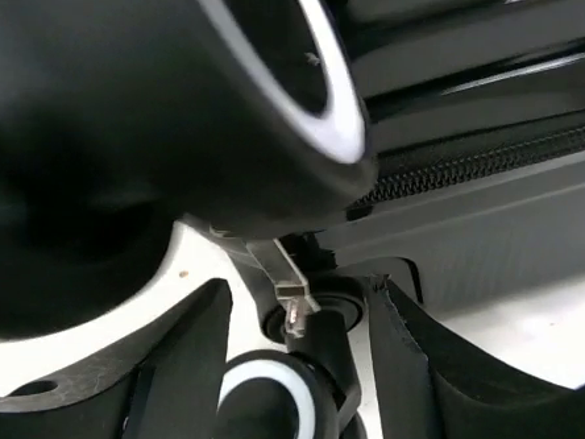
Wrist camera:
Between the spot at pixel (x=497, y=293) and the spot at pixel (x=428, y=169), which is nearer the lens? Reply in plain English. Comparing the spot at pixel (x=428, y=169) with the spot at pixel (x=497, y=293), the nearer to the camera is the spot at pixel (x=428, y=169).
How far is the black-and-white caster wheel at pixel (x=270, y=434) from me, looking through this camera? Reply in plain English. The distance between the lens and the black-and-white caster wheel at pixel (x=270, y=434) is 18.2 centimetres.
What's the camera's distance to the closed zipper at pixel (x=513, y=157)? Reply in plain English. The closed zipper at pixel (x=513, y=157) sits 16.0 centimetres from the camera.
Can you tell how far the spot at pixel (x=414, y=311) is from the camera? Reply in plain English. The z-distance from the camera to the spot at pixel (x=414, y=311) is 11.1 centimetres.
